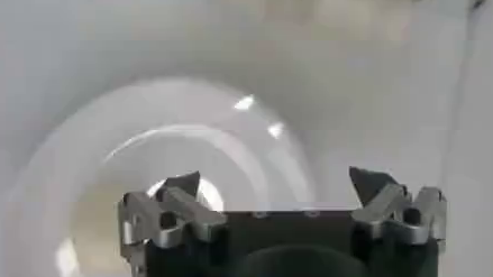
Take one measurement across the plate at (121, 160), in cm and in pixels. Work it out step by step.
Real span ≈ 27.8 cm
Edges: (11, 244), (275, 115)
Span in the image = sqrt((275 - 11)^2 + (244 - 115)^2) = 294 px
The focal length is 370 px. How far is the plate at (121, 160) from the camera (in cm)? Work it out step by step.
Depth = focal length * real span / span in the image = 370 * 27.8 / 294 = 35.0 cm
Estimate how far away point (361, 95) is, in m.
0.48
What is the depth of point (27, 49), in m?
0.35
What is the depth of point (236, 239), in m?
0.12
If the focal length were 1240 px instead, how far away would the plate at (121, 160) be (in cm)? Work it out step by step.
Depth = focal length * real span / span in the image = 1240 * 27.8 / 294 = 117.3 cm
